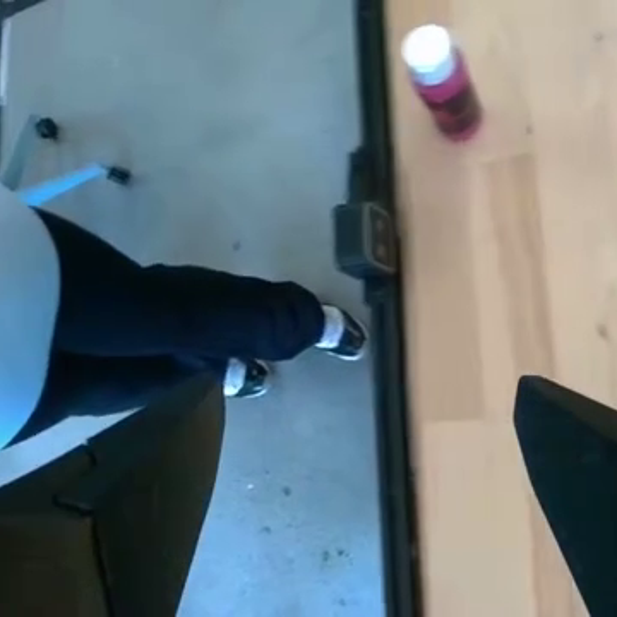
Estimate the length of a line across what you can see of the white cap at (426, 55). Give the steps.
Physical size ≈ 2.6 cm
Opposite edges: (408, 65), (451, 44)
Size in the image = √((451 - 408)² + (65 - 44)²) = 48 px
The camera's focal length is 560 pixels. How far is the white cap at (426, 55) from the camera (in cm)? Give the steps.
Depth = focal length · physical size / size in the image = 560 · 2.6 / 48 = 30.3 cm
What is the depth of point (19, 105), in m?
1.946
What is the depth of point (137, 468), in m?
0.069
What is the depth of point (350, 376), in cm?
131.2
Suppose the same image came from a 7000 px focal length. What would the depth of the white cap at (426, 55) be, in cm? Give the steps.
Depth = focal length · physical size / size in the image = 7000 · 2.6 / 48 = 379.2 cm
